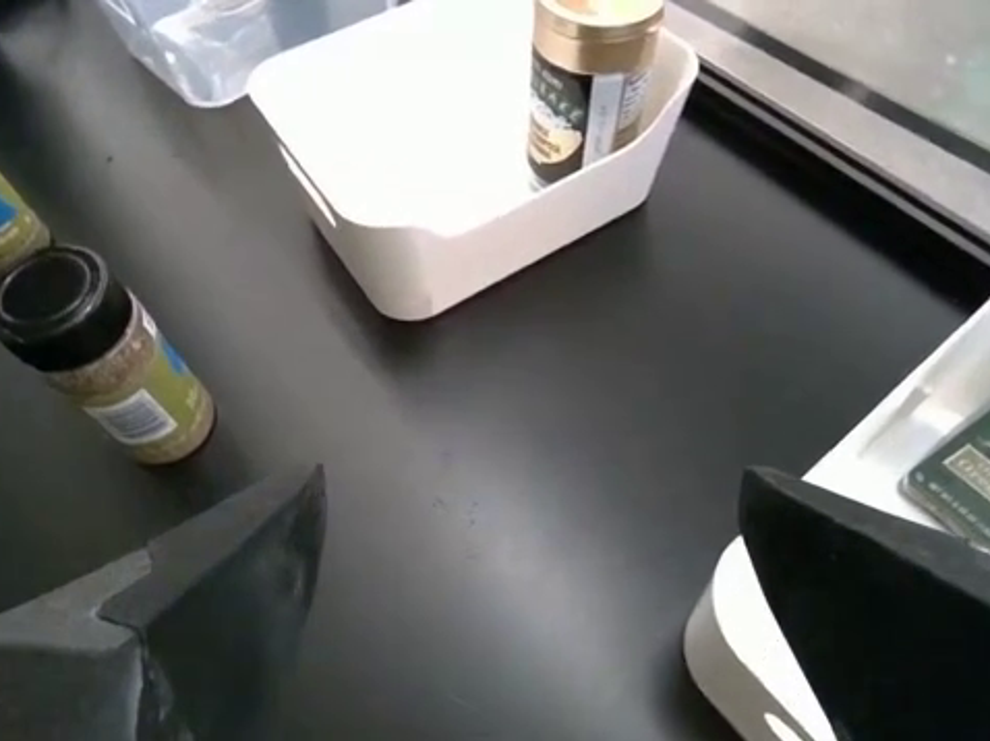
Query: i need the depth for the dark-topped jar near (67, 319)
Result: Approx. 0.231 metres.
Query: how far ahead of the gripper tips is the white bin near (394, 102) along its axis
Result: Approx. 0.320 metres.
Query: how far is the yellow-topped spice jar near (593, 54) in front of gripper along the direction its pointing
Result: Approx. 0.236 metres.
Query: Say the move that gets the fingers lined up with the yellow-topped spice jar near (593, 54).
Result: Right 0.040 metres, then up 0.085 metres.
Query: What's the horizontal offset of the white bin near (394, 102) from the tool tip in this view?
Result: Left 0.060 metres.
